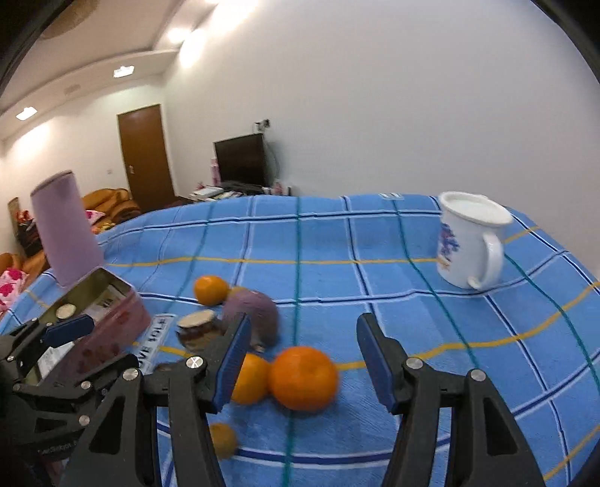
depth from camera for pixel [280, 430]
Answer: Depth: 12.6 cm.
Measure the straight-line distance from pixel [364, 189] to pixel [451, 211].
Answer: They're about 120.6 cm apart.
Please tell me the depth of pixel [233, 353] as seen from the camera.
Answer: The camera is 8.7 cm from pixel [233, 353].
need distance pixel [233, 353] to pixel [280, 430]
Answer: Roughly 8.9 cm in a straight line.
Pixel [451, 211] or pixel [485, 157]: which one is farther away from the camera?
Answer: It would be pixel [485, 157].
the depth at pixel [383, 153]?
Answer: Looks like 113.9 cm.
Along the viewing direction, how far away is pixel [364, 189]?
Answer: That's 133.5 cm.
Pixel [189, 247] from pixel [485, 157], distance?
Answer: It comes to 120.9 cm.
